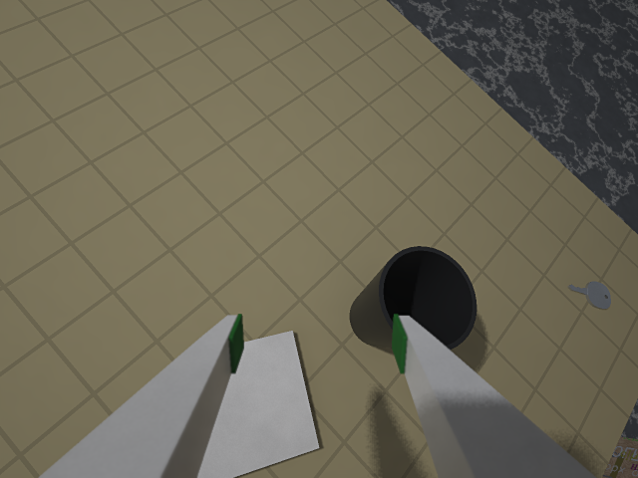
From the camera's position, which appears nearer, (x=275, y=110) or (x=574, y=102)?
(x=275, y=110)

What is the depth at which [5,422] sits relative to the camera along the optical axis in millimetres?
234

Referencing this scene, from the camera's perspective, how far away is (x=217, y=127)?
0.339 m

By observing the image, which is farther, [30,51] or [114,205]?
[30,51]

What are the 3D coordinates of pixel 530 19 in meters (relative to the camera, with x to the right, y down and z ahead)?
(1.047, -1.087, 1.863)

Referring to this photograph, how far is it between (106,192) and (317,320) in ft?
0.639

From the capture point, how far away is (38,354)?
250 millimetres

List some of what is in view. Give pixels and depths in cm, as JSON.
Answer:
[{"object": "tile", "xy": [261, 411], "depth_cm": 26.2}, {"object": "cup", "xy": [418, 296], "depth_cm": 28.8}, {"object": "key", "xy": [594, 294], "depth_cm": 37.0}]

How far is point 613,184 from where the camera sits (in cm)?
159.5

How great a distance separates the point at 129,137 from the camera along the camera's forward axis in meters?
0.317

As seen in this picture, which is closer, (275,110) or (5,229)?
(5,229)

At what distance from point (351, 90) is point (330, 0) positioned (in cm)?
12.5

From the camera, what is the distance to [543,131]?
5.271 ft

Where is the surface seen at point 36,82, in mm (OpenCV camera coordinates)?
(-236, -131, 315)

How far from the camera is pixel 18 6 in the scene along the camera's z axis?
0.335 meters

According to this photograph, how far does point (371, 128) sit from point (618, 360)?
32.2 centimetres

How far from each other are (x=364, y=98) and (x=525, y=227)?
212mm

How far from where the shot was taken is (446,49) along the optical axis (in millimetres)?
1643
